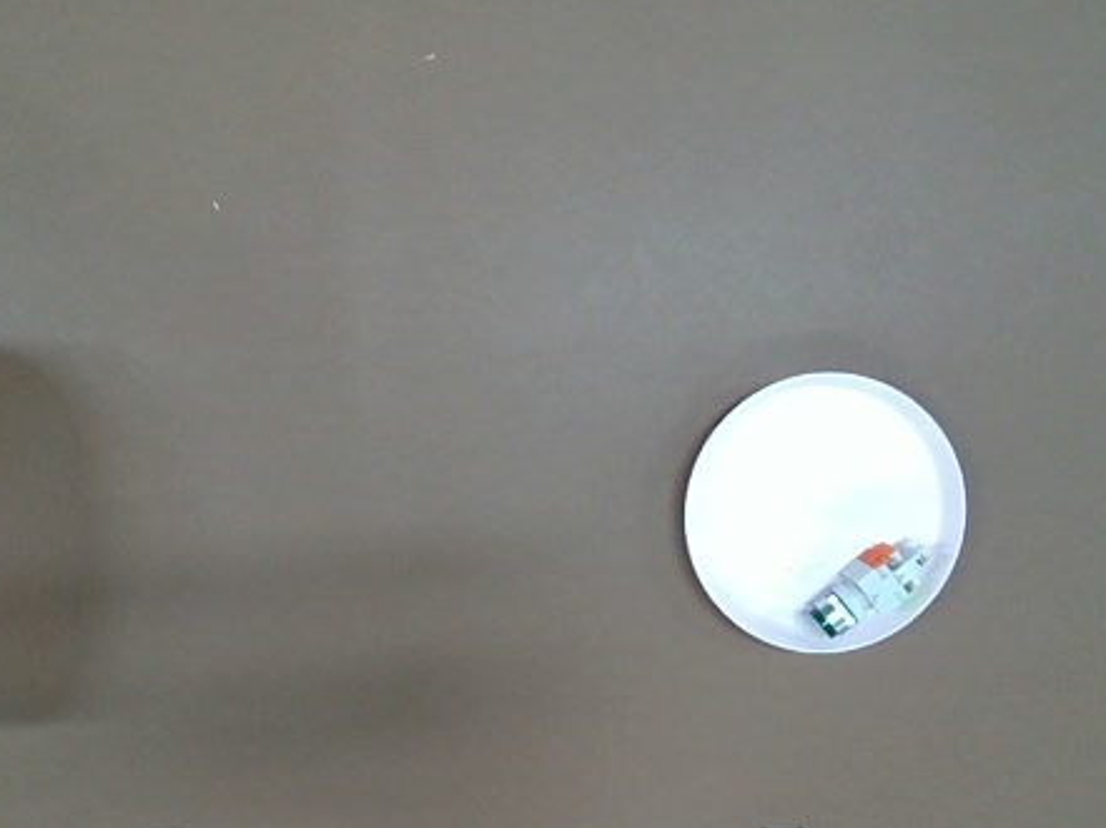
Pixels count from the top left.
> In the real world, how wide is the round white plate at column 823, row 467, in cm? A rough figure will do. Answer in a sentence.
The breadth of the round white plate at column 823, row 467 is about 18 centimeters.
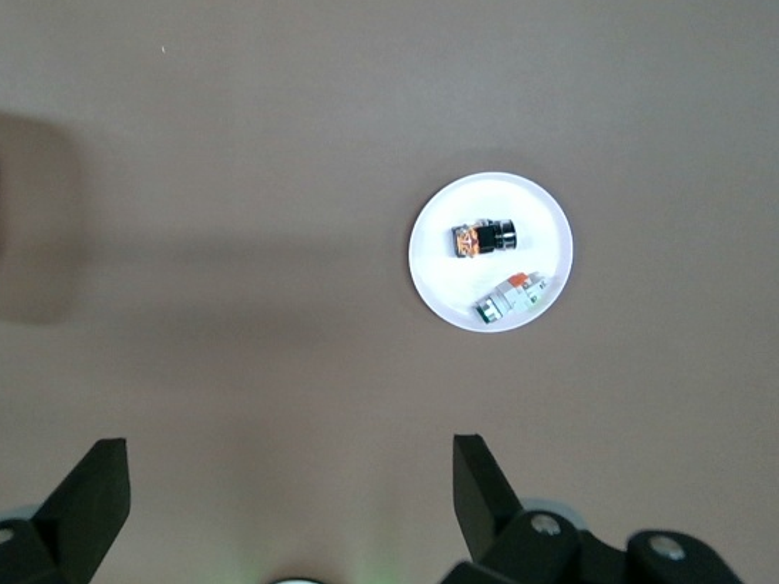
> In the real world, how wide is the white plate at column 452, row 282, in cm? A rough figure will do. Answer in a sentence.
The breadth of the white plate at column 452, row 282 is about 18 centimeters.
